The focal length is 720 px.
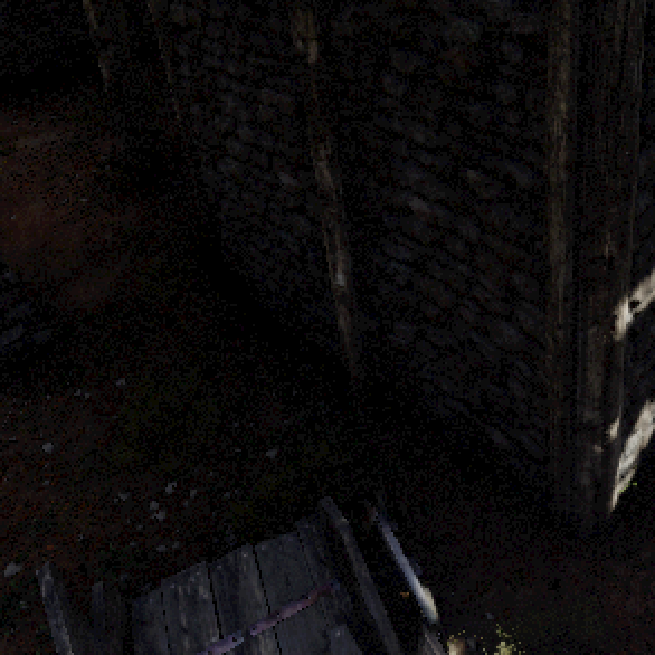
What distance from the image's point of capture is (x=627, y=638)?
17.7ft

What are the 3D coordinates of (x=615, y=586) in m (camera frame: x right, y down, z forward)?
(2.25, 1.92, 5.68)

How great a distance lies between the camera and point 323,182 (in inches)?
239

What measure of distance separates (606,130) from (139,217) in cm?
734

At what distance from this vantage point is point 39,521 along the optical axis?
7.08 metres

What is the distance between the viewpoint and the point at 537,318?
4.95m

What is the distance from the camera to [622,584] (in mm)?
5669

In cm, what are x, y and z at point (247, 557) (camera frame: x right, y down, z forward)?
(-47, 152, 572)

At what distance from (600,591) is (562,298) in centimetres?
252

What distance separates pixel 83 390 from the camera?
27.2 feet

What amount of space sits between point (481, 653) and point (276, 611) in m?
1.54

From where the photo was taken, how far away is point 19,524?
23.5 ft

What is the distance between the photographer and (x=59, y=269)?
31.7ft

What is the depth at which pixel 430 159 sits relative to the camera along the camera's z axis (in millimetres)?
4992

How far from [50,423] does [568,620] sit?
5199 mm

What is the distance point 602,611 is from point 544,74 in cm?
406

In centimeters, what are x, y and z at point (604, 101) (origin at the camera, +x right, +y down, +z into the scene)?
(153, -123, 358)

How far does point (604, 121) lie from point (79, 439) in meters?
5.99
